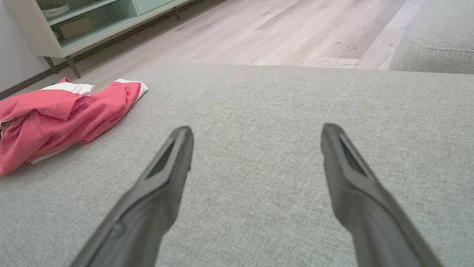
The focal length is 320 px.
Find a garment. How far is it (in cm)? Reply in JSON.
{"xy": [46, 123], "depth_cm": 31.5}
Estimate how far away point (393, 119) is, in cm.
25.1
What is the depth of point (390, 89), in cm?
30.2
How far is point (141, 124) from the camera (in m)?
0.35
